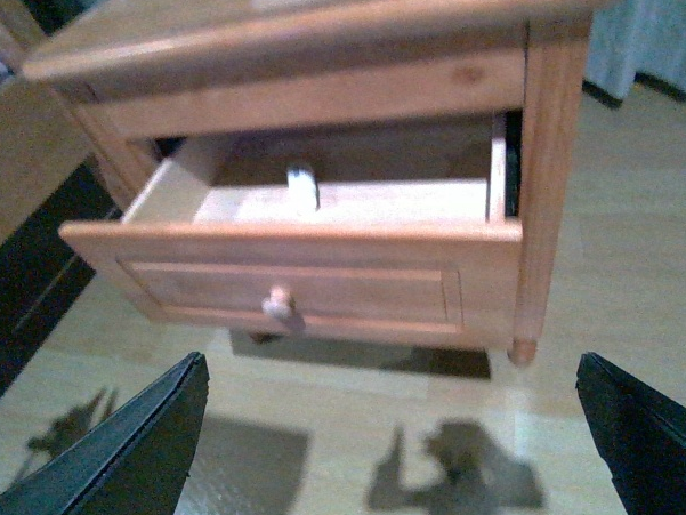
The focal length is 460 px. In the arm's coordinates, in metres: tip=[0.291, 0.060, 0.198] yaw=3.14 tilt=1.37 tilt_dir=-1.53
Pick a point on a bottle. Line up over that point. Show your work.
Bottle: pixel (304, 188)
Spot straight below the gripper: below the picture
Gap right in the picture: about -0.095 m
Gap up in the picture: about 0.345 m
Picture right, in the arm's axes = (cos(yaw), sin(yaw)) = (cos(3.14), sin(3.14)) = (-1.000, 0.002)
Picture up, in the arm's axes = (-sin(yaw), cos(yaw)) = (-0.002, -1.000)
Move = gap right * picture right + gap up * picture up = -0.095 * (-1.000, 0.002) + 0.345 * (-0.002, -1.000) = (0.094, -0.345) m
Goal = tip + move = (0.291, 0.060) + (0.094, -0.345) = (0.385, -0.285) m
Length of the move = sqrt(0.094^2 + (-0.345)^2) = 0.358 m
Lined up to begin with (within 0.02 m)? 0.358 >= 0.02, so no
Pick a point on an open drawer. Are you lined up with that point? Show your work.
Open drawer: pixel (297, 279)
Spot straight below the gripper: below the picture
Gap right in the picture: about -0.091 m
Gap up in the picture: about 0.214 m
Picture right, in the arm's axes = (cos(yaw), sin(yaw)) = (cos(3.14), sin(3.14)) = (-1.000, 0.002)
Picture up, in the arm's axes = (-sin(yaw), cos(yaw)) = (-0.002, -1.000)
Move = gap right * picture right + gap up * picture up = -0.091 * (-1.000, 0.002) + 0.214 * (-0.002, -1.000) = (0.091, -0.214) m
Goal = tip + move = (0.291, 0.060) + (0.091, -0.214) = (0.382, -0.154) m
Length of the move = sqrt(0.091^2 + (-0.214)^2) = 0.233 m
Lined up (within 0.02 m)? 0.233 >= 0.02, so no
